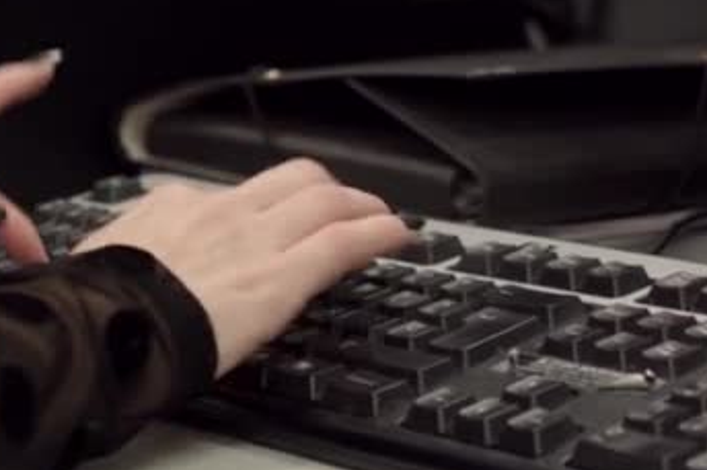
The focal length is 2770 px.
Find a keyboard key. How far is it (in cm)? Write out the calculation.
Pixel: (634, 456)
Edges: (574, 452), (693, 454)
Size in pixels = sqrt((693 - 574)^2 + (454 - 452)^2) = 119 px
Actual size ≈ 3.8 cm
Depth = focal length * actual size / size in pixels = 2770 * 3.8 / 119 = 88.5 cm
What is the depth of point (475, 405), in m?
0.925
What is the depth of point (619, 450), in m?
0.883
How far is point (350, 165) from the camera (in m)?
1.284
